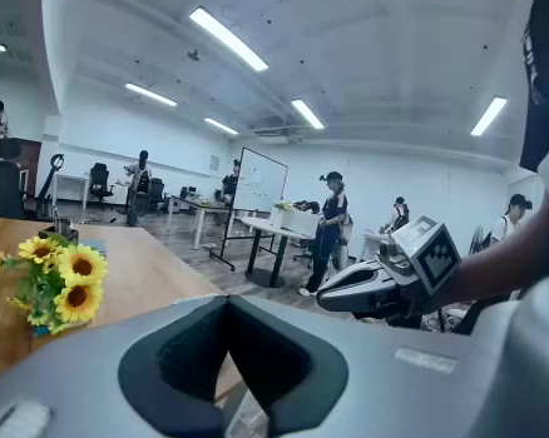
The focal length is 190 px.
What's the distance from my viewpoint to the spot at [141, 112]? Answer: 3.68 m
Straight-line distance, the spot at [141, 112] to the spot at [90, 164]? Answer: 1.93 m
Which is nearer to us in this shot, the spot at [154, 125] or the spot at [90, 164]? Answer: The spot at [90, 164]
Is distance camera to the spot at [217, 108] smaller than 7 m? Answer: Yes
